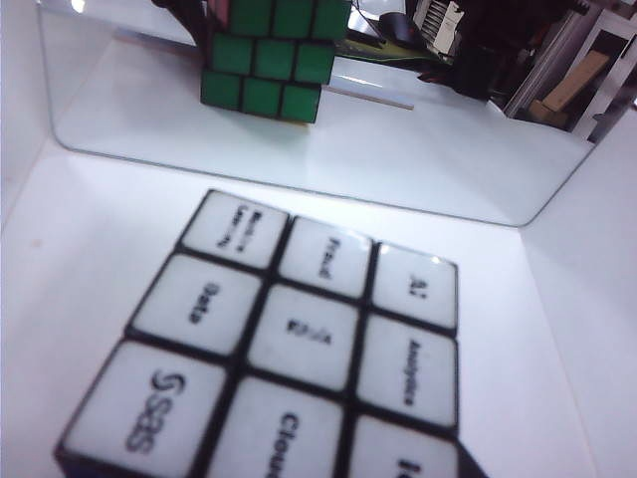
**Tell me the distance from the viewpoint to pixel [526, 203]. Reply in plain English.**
9 inches.

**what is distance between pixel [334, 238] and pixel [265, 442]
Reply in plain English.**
2 inches or so.

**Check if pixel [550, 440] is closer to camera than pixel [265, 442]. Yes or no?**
No

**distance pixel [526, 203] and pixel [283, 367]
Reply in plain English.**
Around 8 inches.

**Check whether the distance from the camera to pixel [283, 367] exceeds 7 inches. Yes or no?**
No

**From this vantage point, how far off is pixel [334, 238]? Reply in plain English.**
The camera is 4 inches from pixel [334, 238].

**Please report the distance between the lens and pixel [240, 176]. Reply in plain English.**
Roughly 7 inches.

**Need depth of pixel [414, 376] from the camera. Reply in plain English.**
The camera is 3 inches from pixel [414, 376].

